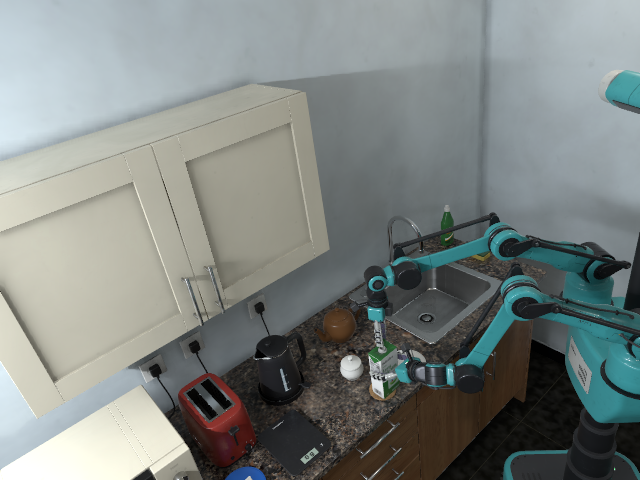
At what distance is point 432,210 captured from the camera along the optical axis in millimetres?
2600

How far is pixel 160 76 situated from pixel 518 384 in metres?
2.30

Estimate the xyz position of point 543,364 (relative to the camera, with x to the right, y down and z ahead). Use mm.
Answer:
(1366, 761, 2959)

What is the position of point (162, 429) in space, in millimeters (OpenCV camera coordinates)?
(-469, 565, 1442)

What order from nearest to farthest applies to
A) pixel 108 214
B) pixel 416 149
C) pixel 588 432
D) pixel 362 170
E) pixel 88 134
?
pixel 108 214 → pixel 88 134 → pixel 588 432 → pixel 362 170 → pixel 416 149

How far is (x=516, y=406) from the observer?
8.950 ft

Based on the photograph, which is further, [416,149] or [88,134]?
[416,149]

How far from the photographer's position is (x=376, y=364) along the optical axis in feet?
5.53

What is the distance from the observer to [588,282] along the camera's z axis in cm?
163.0

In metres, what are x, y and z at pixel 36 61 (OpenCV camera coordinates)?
(-0.728, -0.458, 1.243)

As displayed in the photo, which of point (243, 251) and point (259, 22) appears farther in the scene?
point (259, 22)

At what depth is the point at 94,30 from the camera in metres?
1.31

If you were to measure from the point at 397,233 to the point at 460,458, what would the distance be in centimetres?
121.1

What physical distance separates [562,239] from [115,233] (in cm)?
227.4

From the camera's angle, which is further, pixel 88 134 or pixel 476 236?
pixel 476 236

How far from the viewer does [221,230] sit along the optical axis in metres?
1.42

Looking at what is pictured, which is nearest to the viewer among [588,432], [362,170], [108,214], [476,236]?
[108,214]

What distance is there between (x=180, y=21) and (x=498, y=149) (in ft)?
6.08

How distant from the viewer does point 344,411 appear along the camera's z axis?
5.707 ft

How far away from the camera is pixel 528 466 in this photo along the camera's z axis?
2.17 meters

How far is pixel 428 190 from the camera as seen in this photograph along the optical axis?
2521 millimetres

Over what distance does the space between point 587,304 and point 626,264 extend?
367mm

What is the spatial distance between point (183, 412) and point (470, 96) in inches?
79.31
